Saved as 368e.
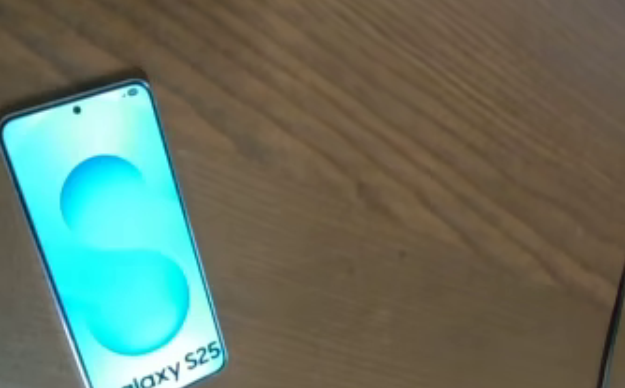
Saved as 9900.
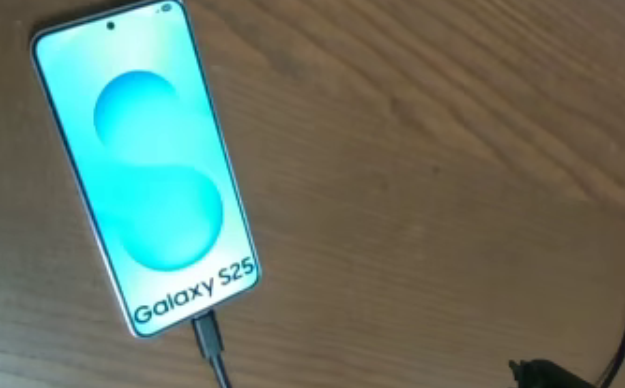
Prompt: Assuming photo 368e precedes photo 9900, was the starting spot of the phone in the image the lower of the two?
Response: Yes.

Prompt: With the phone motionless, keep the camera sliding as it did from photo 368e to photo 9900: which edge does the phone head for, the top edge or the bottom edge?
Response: The top edge.

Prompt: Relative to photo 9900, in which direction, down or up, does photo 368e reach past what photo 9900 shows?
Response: Up.

